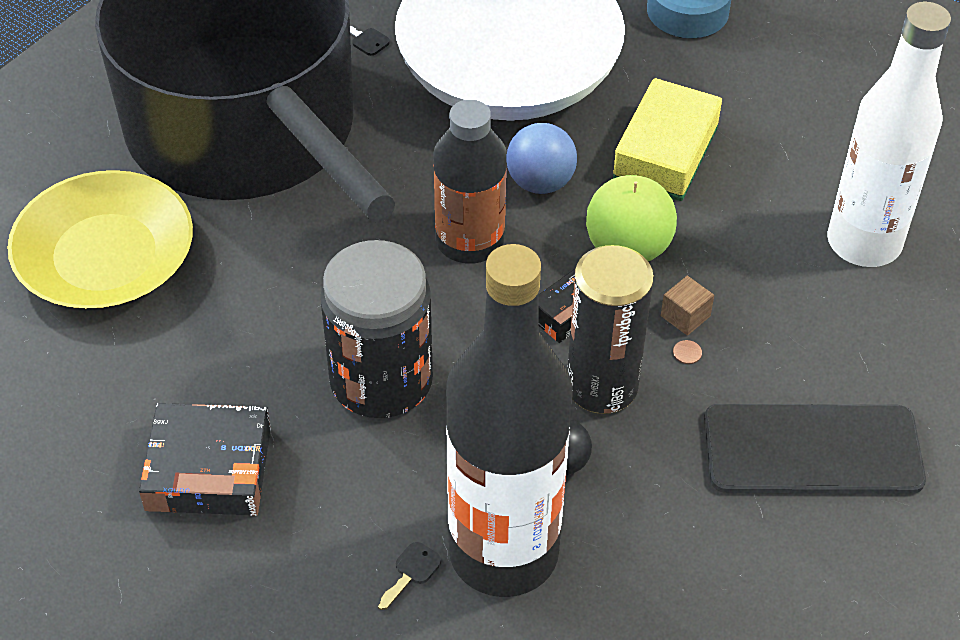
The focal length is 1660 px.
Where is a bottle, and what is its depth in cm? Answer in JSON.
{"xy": [507, 438], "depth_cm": 96.9}
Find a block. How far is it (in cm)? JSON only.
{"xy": [687, 305], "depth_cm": 123.9}
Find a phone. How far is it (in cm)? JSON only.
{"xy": [813, 448], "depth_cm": 118.3}
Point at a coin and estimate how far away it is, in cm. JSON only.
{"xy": [687, 352], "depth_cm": 124.3}
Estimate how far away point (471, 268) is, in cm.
129.6
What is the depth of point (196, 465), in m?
1.148
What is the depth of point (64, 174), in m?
1.356
